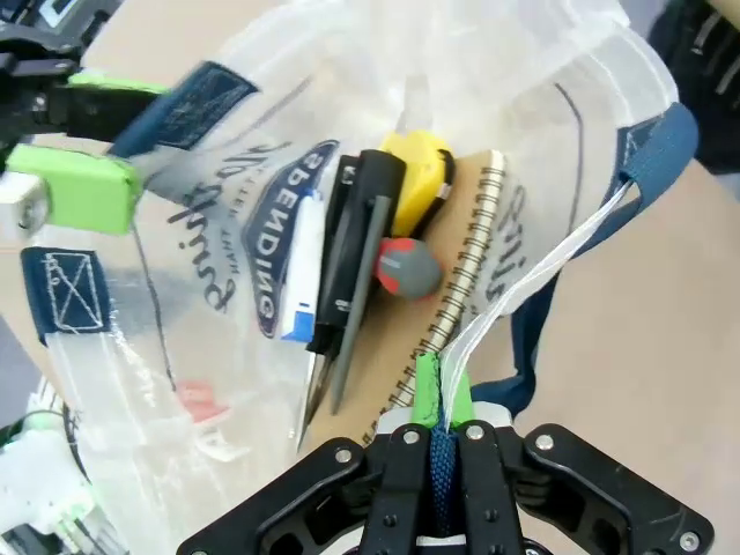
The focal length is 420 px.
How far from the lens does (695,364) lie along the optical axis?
37.8cm

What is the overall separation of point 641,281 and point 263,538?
431 millimetres

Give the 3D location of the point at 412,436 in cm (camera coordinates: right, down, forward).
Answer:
(1.1, 3.9, 10.3)

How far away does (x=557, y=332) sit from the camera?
1.205 feet

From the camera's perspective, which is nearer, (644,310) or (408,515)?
(408,515)

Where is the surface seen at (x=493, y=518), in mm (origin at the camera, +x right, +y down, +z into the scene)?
(24, 46, 72)

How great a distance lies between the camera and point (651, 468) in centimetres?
37.3

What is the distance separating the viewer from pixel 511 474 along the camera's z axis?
0.308 ft

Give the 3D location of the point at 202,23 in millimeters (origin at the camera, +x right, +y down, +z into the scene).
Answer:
(-177, -276, 357)

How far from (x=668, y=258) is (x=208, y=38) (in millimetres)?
541

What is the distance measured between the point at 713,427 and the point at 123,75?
0.807 metres

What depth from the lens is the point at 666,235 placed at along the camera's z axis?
37.6 cm

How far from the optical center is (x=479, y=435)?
0.100m

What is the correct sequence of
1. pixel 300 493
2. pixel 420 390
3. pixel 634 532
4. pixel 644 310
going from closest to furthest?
pixel 634 532, pixel 300 493, pixel 420 390, pixel 644 310

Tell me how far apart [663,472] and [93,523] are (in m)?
0.903

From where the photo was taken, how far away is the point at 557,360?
0.367 metres

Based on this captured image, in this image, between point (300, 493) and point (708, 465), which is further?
point (708, 465)

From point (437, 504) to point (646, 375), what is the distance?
395mm

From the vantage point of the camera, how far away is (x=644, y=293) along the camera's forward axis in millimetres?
374

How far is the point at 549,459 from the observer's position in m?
0.088

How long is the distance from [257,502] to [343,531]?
0.031 meters

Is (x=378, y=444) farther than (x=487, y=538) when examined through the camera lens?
Yes

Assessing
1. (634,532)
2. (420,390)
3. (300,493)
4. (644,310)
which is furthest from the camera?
(644,310)
